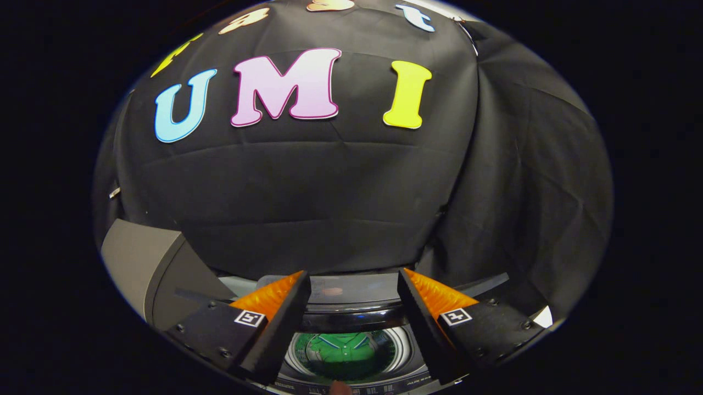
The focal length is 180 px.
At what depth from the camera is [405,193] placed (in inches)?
26.91

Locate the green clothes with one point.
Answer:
(343,350)

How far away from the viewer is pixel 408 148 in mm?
571

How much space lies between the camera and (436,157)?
0.61 m

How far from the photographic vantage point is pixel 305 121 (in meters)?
0.46

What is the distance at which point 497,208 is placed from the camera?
55.6 cm

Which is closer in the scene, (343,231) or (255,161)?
(255,161)

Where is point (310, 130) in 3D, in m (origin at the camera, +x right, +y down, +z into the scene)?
(-0.131, -0.249, 0.476)

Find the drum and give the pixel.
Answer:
[403,343]

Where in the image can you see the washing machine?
(352,288)

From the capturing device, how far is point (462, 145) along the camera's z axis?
23.26 inches

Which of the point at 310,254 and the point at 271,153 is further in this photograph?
the point at 310,254

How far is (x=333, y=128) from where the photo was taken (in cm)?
48.6

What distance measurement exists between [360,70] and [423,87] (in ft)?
0.71

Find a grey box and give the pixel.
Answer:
(142, 263)

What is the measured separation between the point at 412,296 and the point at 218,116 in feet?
2.13

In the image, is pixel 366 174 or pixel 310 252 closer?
pixel 366 174

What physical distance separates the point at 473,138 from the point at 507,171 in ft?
0.69

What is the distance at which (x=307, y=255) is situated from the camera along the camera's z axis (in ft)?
2.48

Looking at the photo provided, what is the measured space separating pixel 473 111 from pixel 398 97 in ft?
1.09

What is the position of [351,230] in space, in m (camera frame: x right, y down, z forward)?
(-0.015, 0.118, 0.730)
